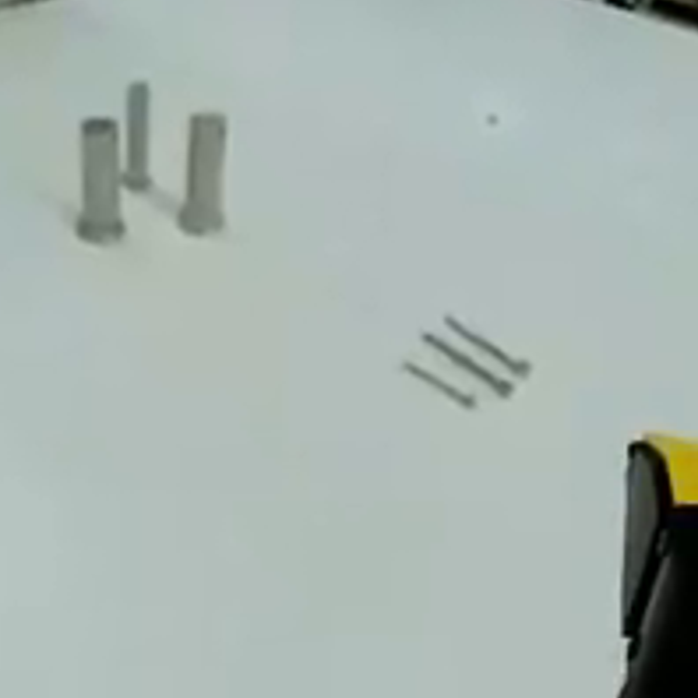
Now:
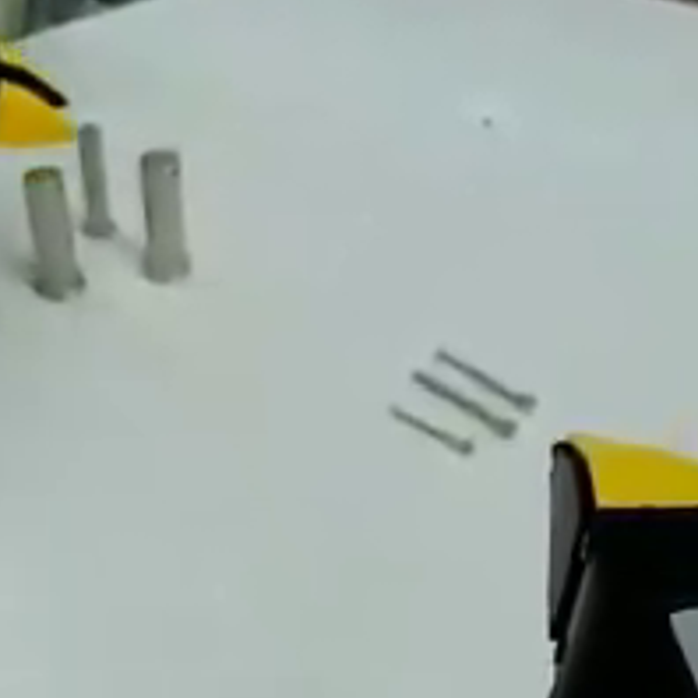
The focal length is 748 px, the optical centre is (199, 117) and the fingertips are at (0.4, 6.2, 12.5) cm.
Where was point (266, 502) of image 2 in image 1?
[293, 435]
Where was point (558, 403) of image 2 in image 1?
[549, 370]
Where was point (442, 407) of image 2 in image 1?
[449, 365]
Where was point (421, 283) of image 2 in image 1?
[430, 257]
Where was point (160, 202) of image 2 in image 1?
[202, 161]
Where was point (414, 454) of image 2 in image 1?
[424, 407]
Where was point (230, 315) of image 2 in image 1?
[257, 269]
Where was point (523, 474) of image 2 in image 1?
[519, 430]
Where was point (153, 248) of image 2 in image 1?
[191, 202]
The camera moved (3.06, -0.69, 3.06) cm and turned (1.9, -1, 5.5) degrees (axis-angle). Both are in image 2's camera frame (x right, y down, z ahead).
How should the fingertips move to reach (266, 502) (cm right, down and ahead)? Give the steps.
Same point in image 1: (293, 435)
Lens distortion: large, but it mostly cancels out here
With the camera's turn undone = (293, 435) rotated by (-1.9, 1, -5.5) degrees = (340, 454)
Shift in x = 340 - 266 = 74 px
Pixels from centre = 340 - 199 = 141 px
Depth = (focal length × move right - pixels from centre × move ahead) / shift = (748 × 3.06 - 141 × 3.06) / 74 = (2288.88 - 431.46) / 74 = 1857.42 / 74 = 25.1 cm
Right of the camera ≈ 2.5 cm
Down from the camera ≈ 14.3 cm
Offset = (right, down, depth) - fingertips = (2.5, 14.3, 25.1) - (0.4, 6.2, 12.5) = (2.1, 8.1, 12.6) cm
Between the fingers? no
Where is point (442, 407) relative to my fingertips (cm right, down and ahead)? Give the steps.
Same point in image 1: (449, 365)
Lens distortion: large, but it mostly cancels out here
With the camera's turn undone = (449, 365) rotated by (-1.9, 1, -5.5) degrees = (491, 368)
Shift in x = 491 - 442 = 49 px
Pixels from centre = 491 - 199 = 292 px
Depth = (focal length × move right - pixels from centre × move ahead) / shift = (748 × 3.06 - 292 × 3.06) / 49 = (2288.88 - 893.52) / 49 = 1395.36 / 49 = 28.5 cm
Right of the camera ≈ 10.2 cm
Down from the camera ≈ 12.2 cm
Offset = (right, down, depth) - fingertips = (10.2, 12.2, 28.5) - (0.4, 6.2, 12.5) = (9.8, 6.0, 16.0) cm
Between the fingers? no
